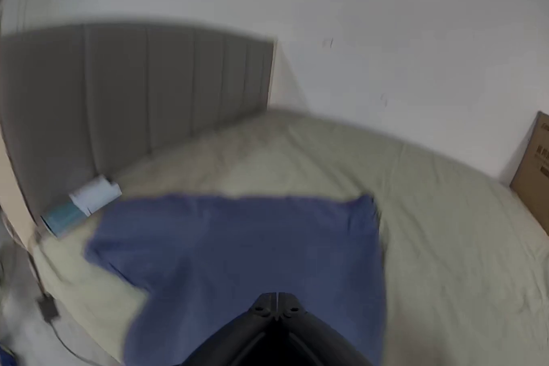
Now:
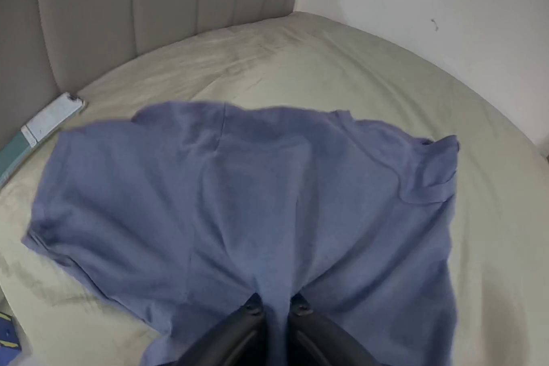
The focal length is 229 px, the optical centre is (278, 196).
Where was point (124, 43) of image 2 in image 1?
[143, 144]
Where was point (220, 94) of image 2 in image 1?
[214, 186]
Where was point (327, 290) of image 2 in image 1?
[275, 286]
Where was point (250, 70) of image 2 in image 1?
[233, 169]
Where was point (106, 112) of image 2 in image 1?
[139, 196]
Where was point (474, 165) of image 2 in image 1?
[402, 213]
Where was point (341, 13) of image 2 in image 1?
[306, 103]
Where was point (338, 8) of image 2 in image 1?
[303, 99]
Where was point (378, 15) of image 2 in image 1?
[336, 101]
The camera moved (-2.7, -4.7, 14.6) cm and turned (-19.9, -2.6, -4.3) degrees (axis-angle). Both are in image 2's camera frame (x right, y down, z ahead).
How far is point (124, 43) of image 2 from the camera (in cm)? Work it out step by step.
Match in image 1: (143, 144)
Lens distortion: too large to triangulate
Estimated depth ≈ 27.0 cm
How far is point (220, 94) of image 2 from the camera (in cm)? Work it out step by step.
Match in image 1: (214, 186)
Lens distortion: too large to triangulate
Estimated depth ≈ 25.6 cm
